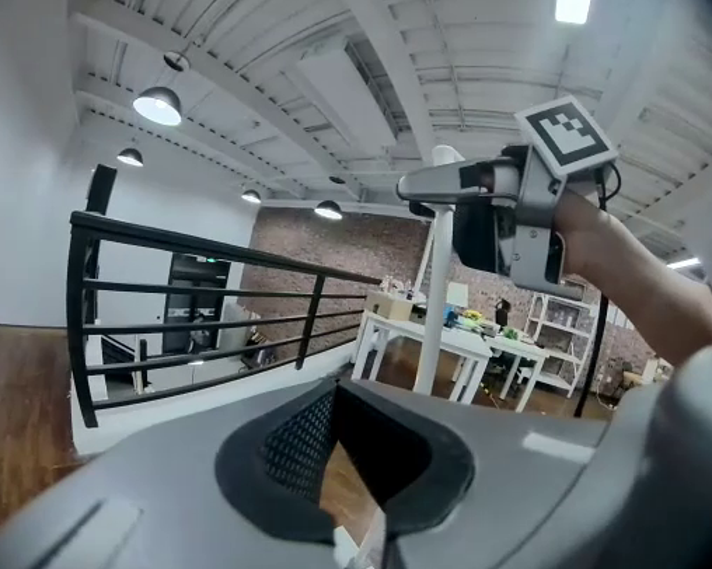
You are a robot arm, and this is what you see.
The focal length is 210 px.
Query: Going by depth from the camera, is the spot at pixel (x=331, y=146) the nearer one relative to the spot at pixel (x=422, y=321)?
Result: No
Query: Does the spot at pixel (x=283, y=295) lie beyond 2 metres of the camera?
Result: No
Query: Between the spot at pixel (x=356, y=216) and the spot at pixel (x=478, y=390), which is at greater depth?
Result: spot at pixel (x=356, y=216)
Query: Less than 3 metres from the camera: is that where the spot at pixel (x=264, y=285) is?
Result: No
Query: Depth to the spot at pixel (x=321, y=219), please. In metres, please. Just the number.
Result: 5.40
Query: How far is the spot at pixel (x=422, y=321) from the spot at pixel (x=283, y=295)? In metres, please. Just the number.
Result: 0.98
